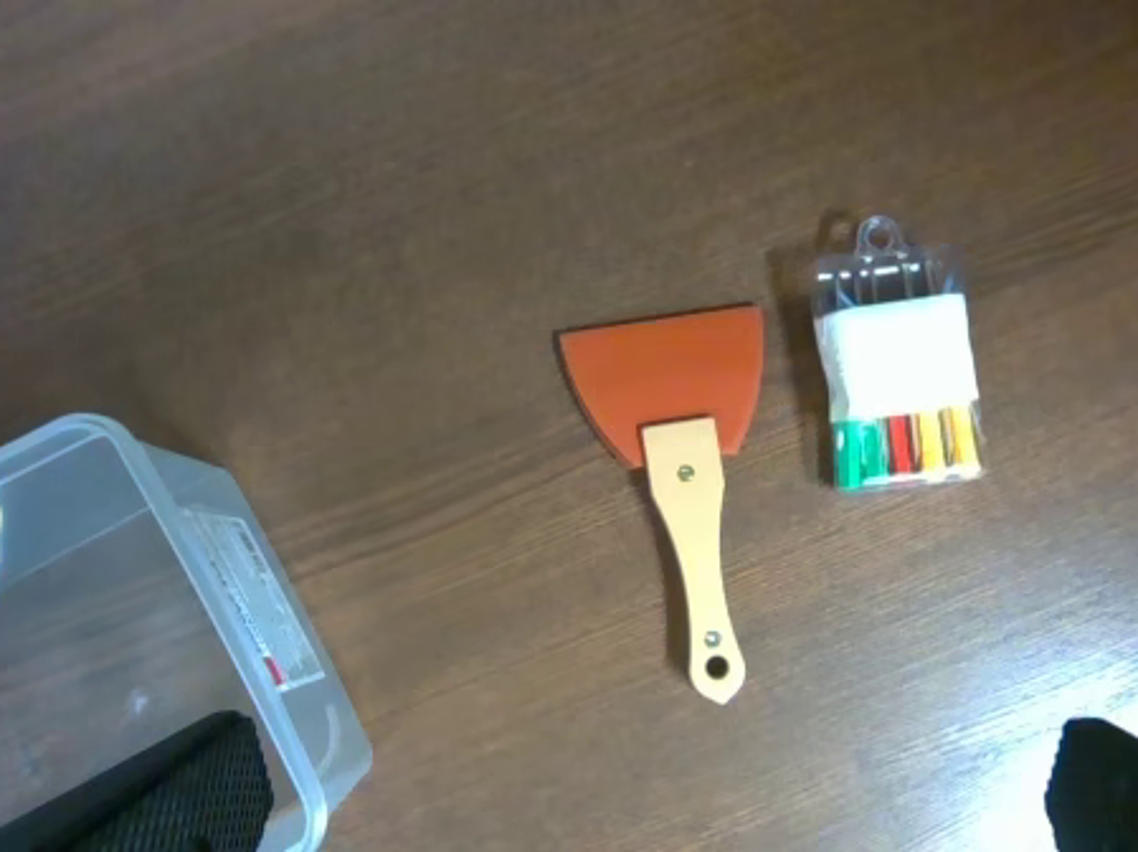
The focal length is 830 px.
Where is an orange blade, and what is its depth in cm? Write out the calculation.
Pixel: (665, 368)
Endpoints: (580, 403), (758, 375)
Size in pixels = √((758 - 580)² + (403 - 375)²) = 180 px
True size ≈ 8.6 cm
Depth = focal length × true size / size in pixels = 830 × 8.6 / 180 = 39.7 cm
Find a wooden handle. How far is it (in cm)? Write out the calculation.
Pixel: (683, 442)
Endpoints: (676, 421), (723, 704)
Size in pixels = √((723 - 676)² + (704 - 421)²) = 287 px
True size ≈ 13.0 cm
Depth = focal length × true size / size in pixels = 830 × 13.0 / 287 = 37.6 cm
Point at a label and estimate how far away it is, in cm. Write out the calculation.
Pixel: (236, 559)
Endpoints: (212, 514), (303, 683)
Size in pixels = √((303 - 212)² + (683 - 514)²) = 192 px
True size ≈ 8.2 cm
Depth = focal length × true size / size in pixels = 830 × 8.2 / 192 = 35.4 cm
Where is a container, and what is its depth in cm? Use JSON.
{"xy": [74, 607], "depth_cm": 39.0}
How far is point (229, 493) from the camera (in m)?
0.381
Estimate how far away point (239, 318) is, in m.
0.407
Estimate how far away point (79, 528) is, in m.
0.388
